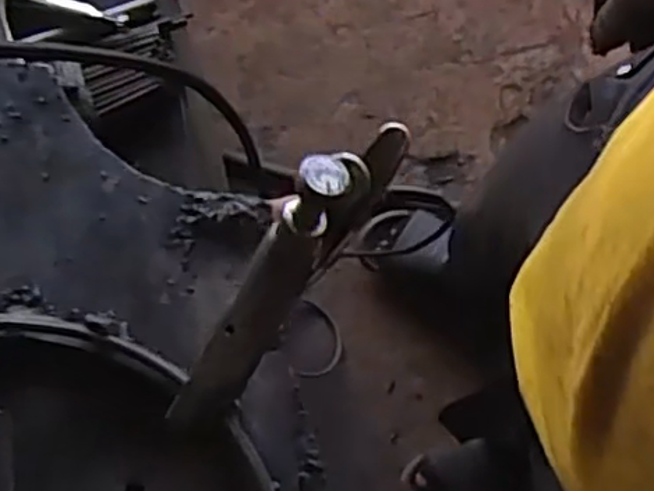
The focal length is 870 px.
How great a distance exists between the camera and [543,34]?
1.322 meters

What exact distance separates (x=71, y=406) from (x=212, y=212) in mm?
103

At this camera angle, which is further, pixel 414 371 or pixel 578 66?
pixel 578 66

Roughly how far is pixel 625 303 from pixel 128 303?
0.223 m

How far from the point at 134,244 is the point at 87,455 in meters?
0.092

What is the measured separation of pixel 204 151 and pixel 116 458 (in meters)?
0.902

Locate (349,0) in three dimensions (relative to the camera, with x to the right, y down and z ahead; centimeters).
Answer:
(3.5, -38.5, 134.7)

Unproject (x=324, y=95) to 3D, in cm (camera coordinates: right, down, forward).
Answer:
(-0.4, -22.8, 130.8)

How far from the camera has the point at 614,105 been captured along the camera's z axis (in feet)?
1.545

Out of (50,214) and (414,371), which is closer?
(50,214)

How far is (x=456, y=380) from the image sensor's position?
122.4 centimetres

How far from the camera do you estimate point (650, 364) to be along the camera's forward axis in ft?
0.821

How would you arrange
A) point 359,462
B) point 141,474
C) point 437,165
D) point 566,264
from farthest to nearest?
point 437,165 → point 359,462 → point 141,474 → point 566,264

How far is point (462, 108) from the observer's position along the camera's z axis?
129.7 centimetres

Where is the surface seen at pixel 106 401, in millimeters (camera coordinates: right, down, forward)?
(-97, 68, 392)

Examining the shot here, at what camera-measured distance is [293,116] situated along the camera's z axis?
1307mm

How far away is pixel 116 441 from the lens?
1.255ft

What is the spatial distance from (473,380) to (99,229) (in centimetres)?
90.5

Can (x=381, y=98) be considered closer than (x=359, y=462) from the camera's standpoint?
No

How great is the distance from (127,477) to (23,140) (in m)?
0.161

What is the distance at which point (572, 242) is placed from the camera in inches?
12.39

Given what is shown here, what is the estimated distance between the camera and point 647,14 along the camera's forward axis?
0.546 metres

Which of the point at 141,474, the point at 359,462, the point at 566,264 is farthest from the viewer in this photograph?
the point at 359,462
